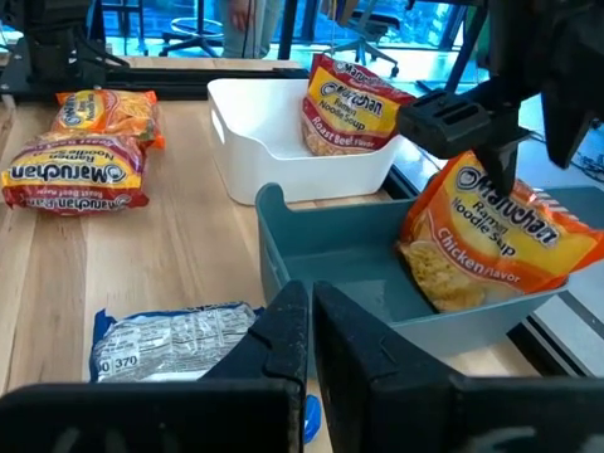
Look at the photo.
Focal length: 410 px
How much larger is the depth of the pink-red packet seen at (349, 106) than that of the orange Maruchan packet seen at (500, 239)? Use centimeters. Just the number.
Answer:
14.7
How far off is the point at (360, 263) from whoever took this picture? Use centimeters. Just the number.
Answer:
37.1
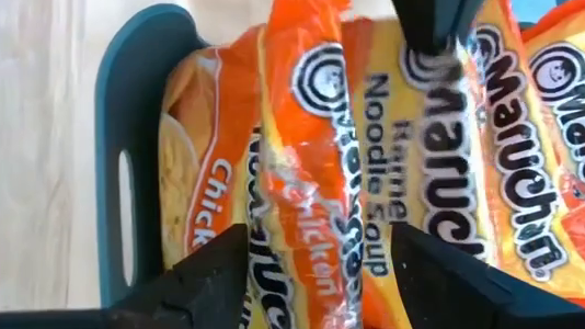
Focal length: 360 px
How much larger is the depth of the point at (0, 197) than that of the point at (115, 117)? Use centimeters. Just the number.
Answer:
5.4
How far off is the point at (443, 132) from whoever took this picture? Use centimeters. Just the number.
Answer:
10.4
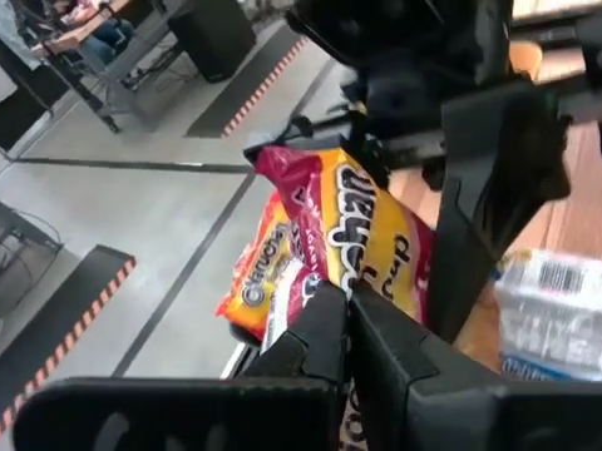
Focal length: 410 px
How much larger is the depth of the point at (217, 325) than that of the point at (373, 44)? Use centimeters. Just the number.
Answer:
150.0
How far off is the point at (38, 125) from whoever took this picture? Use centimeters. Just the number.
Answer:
480.5
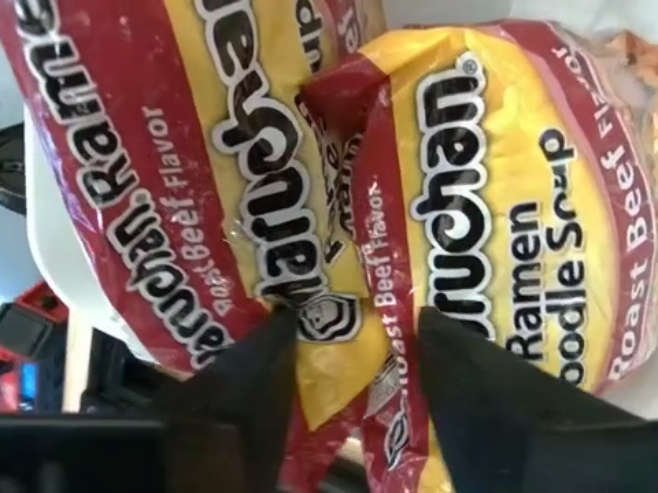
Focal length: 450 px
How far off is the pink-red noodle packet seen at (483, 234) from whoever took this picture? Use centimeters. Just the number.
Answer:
9.5
